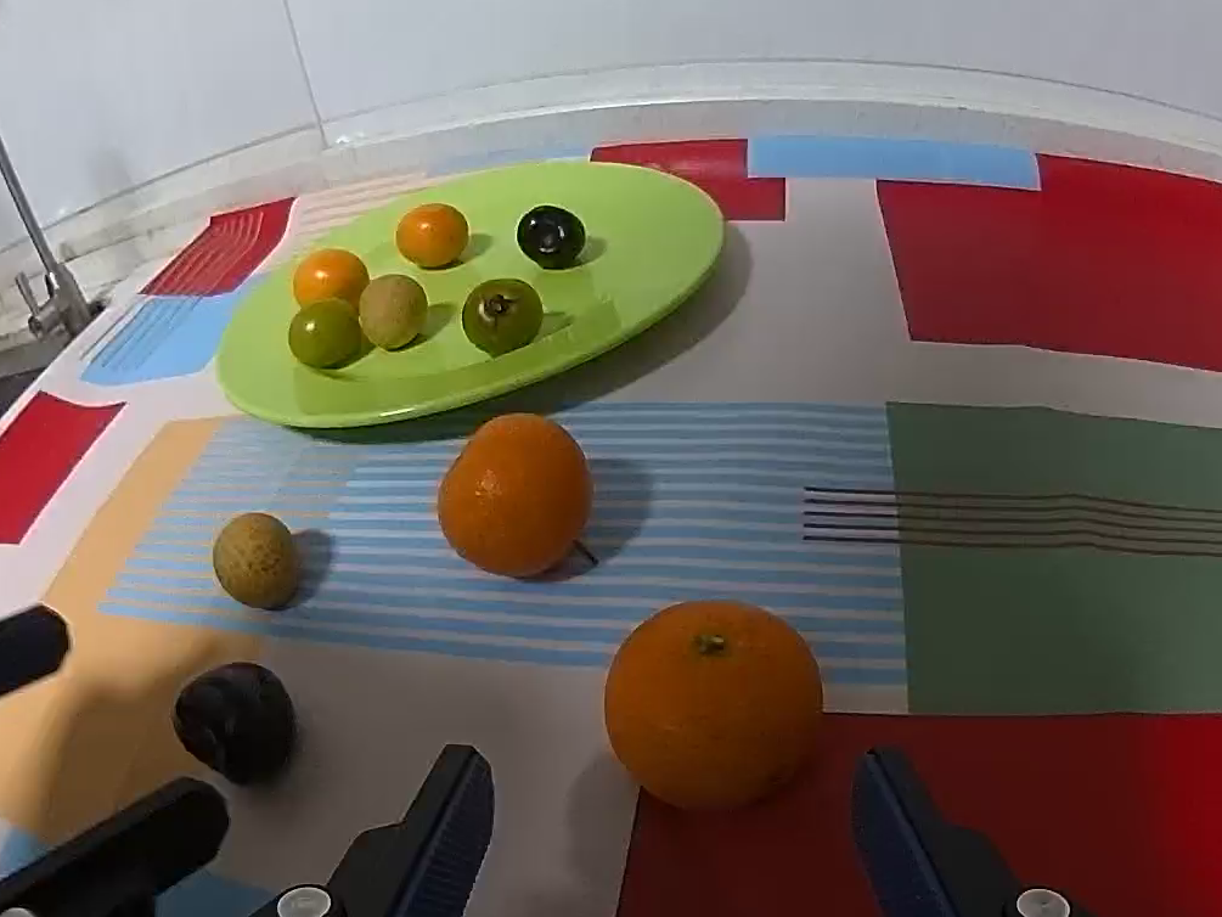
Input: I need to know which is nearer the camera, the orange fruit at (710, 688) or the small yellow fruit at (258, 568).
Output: the orange fruit
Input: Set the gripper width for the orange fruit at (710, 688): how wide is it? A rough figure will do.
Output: 40 millimeters
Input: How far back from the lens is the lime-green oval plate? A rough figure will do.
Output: 299 millimeters
